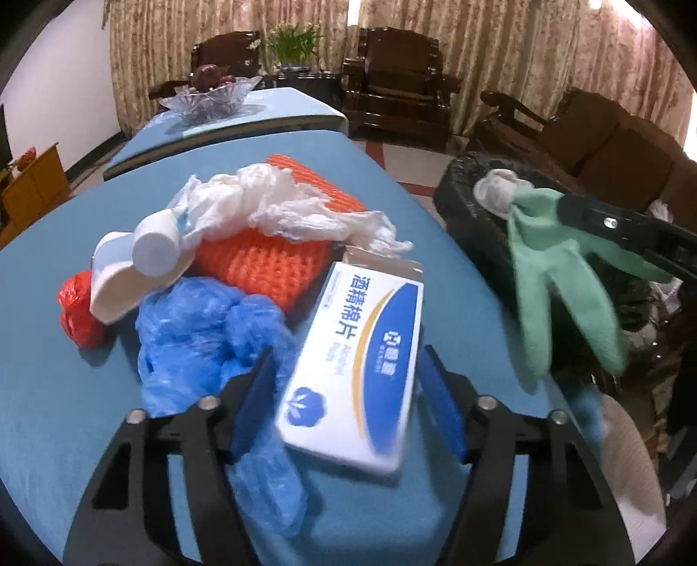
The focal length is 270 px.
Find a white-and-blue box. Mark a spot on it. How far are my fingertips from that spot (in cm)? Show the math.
Where the fingertips would meet: pixel (349, 355), depth: about 13.1 cm
White-and-blue box: pixel (356, 370), depth: about 11.2 cm
Forward = object depth - fingertip depth = 11.2 - 13.1 = -1.9 cm
Right of the fingertips: about 0.3 cm
Down from the fingertips: about 0.2 cm
Total distance = sqrt(forward^2 + right^2 + down^2) = sqrt((-1.9)^2 + 0.3^2 + 0.2^2) = 1.9 cm
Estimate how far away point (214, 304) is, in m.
0.12
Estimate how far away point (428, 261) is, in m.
0.21
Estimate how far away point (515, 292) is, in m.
0.18
